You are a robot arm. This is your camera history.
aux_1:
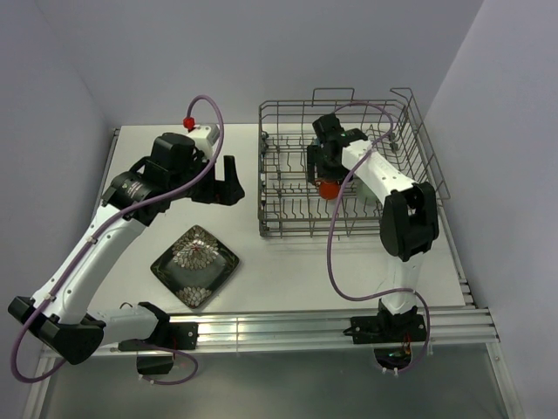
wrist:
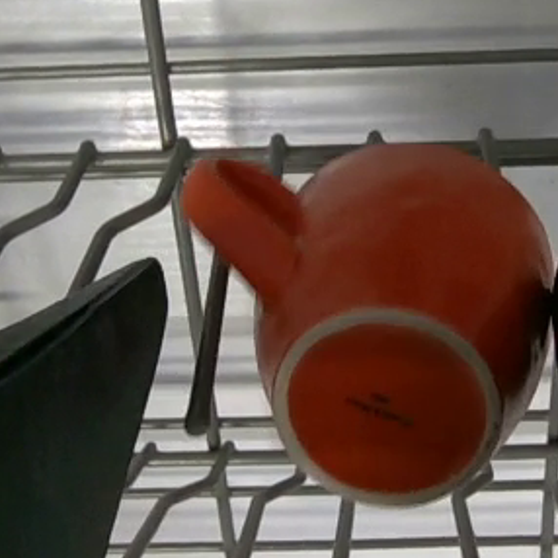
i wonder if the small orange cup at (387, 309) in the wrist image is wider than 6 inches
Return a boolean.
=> false
